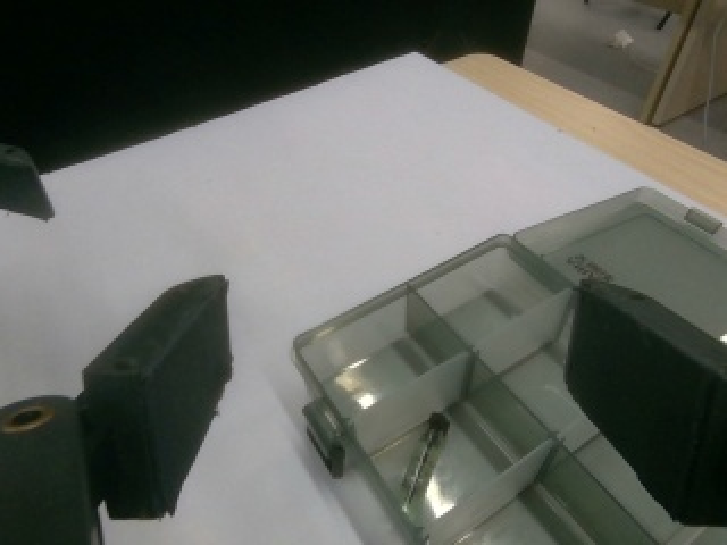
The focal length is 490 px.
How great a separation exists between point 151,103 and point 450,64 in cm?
41.8

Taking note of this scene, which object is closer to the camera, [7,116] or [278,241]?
[278,241]

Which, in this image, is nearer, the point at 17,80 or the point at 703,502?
the point at 703,502

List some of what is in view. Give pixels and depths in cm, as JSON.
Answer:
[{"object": "box", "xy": [510, 330], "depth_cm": 22.5}]

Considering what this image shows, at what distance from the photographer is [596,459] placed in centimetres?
21.8

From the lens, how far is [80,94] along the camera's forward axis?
62.0cm

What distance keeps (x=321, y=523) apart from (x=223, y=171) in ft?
0.912

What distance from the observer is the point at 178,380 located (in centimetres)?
6.4

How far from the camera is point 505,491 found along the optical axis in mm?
191

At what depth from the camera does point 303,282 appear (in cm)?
30.2

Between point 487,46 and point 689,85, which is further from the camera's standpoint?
point 689,85

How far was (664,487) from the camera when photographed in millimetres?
66

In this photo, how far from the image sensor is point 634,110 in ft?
5.655

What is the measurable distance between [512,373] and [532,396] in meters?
0.015

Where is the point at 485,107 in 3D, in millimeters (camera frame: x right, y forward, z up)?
(108, 440, 146)

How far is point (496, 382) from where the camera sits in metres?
0.205

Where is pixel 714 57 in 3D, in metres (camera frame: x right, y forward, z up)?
(1.043, 1.480, 0.639)

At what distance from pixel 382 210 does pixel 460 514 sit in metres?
0.217
